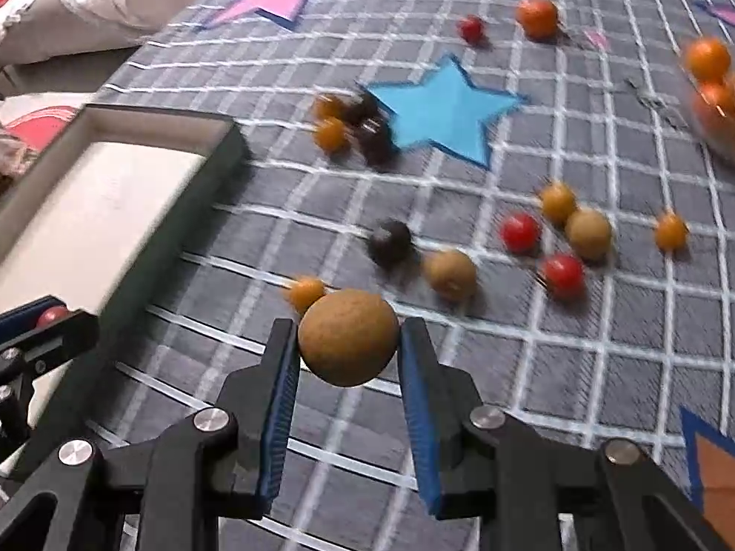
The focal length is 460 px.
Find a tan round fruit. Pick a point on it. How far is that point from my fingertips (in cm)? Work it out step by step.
Where the fingertips would meet: at (350, 345), depth ≈ 12.9 cm
Tan round fruit: at (350, 329), depth ≈ 11.2 cm
Ahead = object depth - fingertip depth = 11.2 - 12.9 = -1.7 cm
Right of the fingertips ≈ 0.0 cm
Down from the fingertips ≈ -0.9 cm
Distance = sqrt(ahead^2 + right^2 + down^2) = sqrt((-1.7)^2 + 0.0^2 + (-0.9)^2) = 1.9 cm
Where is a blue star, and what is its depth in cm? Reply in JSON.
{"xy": [445, 112], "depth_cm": 32.0}
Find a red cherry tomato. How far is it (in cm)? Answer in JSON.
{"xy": [561, 273], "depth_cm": 21.0}
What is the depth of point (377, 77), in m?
0.364
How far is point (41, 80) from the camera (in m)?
1.986
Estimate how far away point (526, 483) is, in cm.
6.0
